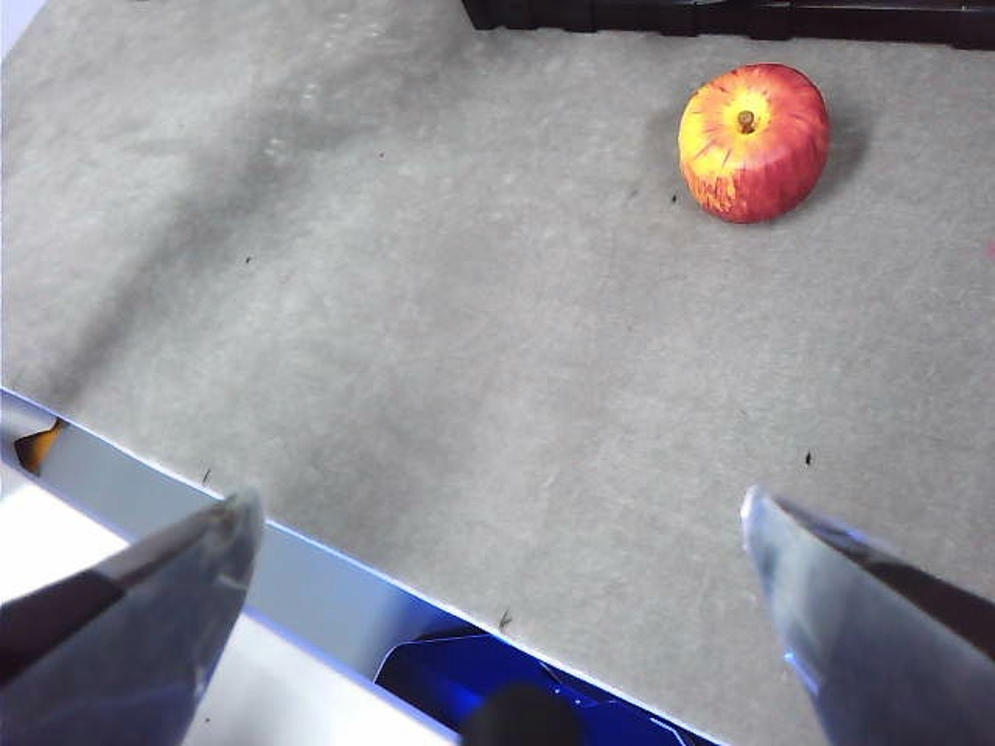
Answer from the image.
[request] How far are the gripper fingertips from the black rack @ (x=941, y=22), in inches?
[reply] 15.3in, roughly.
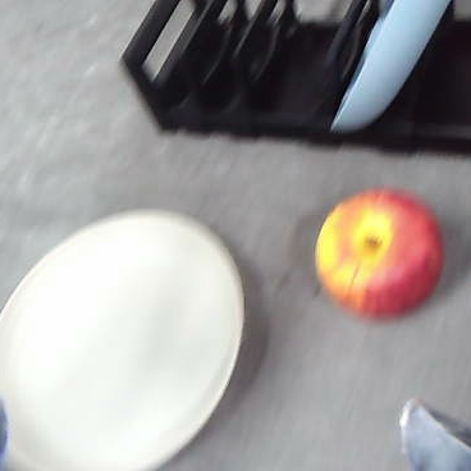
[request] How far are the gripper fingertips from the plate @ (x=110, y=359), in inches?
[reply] 11.8in, roughly.
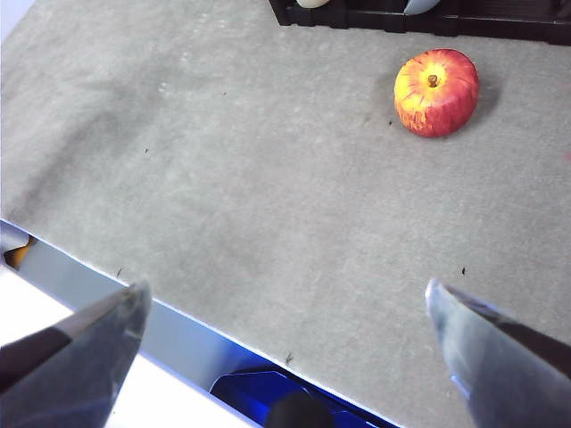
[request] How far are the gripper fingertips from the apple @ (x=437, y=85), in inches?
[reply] 10.7in, roughly.
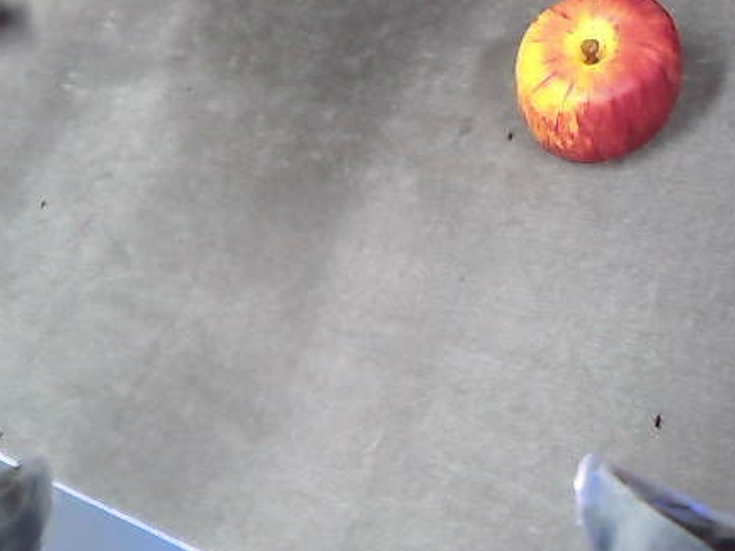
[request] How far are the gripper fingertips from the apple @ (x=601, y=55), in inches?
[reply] 10.6in, roughly.
